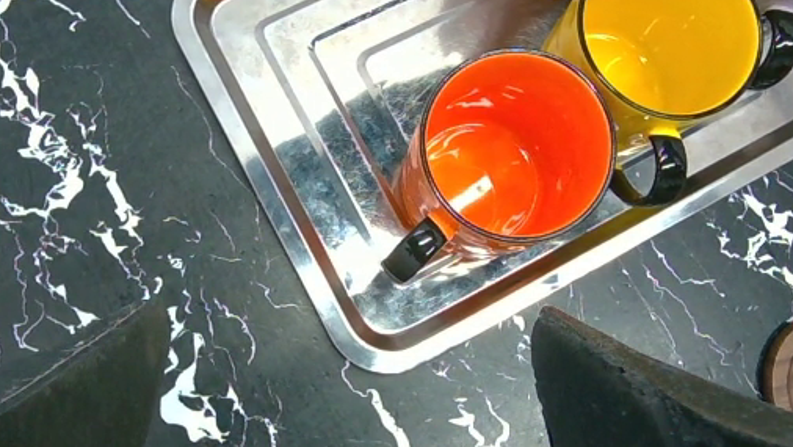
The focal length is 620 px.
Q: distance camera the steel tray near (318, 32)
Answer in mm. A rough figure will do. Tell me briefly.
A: 362mm or so.
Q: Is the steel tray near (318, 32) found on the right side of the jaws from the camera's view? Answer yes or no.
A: No
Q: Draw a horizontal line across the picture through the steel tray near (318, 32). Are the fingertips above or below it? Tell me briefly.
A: The fingertips appear below the steel tray near (318, 32) in the picture.
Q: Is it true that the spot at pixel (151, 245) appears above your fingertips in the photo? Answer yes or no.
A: Yes.
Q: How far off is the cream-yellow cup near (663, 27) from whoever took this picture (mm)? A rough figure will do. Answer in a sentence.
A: It's 328mm away.
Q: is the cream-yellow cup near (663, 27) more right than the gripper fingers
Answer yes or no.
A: Yes
